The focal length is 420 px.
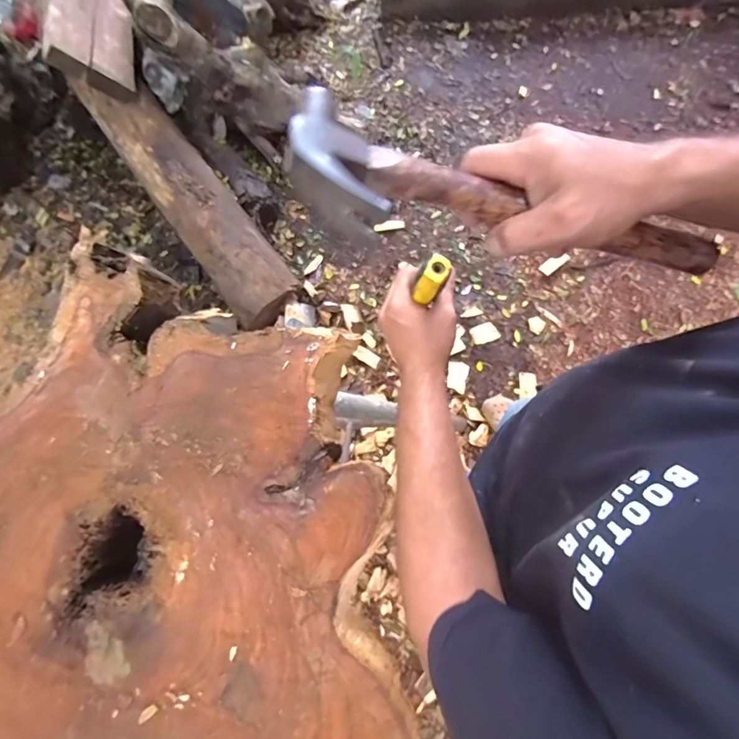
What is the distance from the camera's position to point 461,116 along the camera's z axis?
1667 millimetres

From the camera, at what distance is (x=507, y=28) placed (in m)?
1.73

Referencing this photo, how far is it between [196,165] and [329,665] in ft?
4.92

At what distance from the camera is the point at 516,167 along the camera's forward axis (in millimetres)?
272

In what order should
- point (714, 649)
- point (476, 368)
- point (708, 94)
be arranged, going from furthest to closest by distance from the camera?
point (708, 94) → point (476, 368) → point (714, 649)

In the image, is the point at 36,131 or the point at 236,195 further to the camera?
the point at 36,131

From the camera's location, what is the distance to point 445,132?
1.65 meters

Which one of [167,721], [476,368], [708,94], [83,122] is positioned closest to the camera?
[167,721]

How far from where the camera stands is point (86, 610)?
0.51 meters

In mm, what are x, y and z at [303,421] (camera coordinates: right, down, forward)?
(-83, 65, 526)

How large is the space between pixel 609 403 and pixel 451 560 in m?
0.17

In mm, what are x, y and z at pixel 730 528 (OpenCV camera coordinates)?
(151, 67, 175)

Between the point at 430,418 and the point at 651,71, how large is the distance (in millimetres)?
2059

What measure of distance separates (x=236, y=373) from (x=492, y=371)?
3.635 ft

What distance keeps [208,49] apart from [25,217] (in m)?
1.02

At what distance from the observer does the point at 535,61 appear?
171.3 centimetres

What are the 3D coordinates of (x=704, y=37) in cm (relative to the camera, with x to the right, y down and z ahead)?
(134.1, -133.1, 167.7)

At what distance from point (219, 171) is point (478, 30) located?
122.5cm

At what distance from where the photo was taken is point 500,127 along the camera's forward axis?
1654 mm

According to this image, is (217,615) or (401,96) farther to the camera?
(401,96)

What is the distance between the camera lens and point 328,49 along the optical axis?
67.53 inches

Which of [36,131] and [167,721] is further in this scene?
[36,131]

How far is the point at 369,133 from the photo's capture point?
4.777 ft
